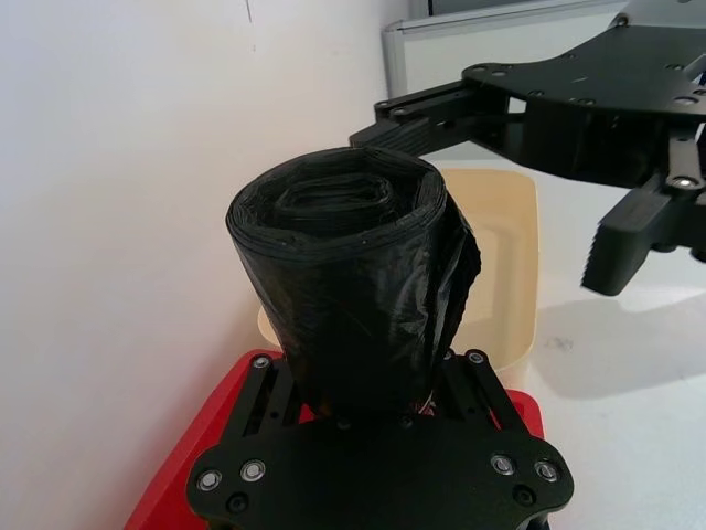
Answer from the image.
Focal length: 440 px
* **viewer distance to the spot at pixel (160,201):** 33.5 cm
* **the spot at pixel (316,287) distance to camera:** 8.5 cm
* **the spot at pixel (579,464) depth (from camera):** 32.0 cm
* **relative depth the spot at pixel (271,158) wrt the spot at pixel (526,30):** -24.0 cm
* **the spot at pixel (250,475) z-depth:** 9.9 cm
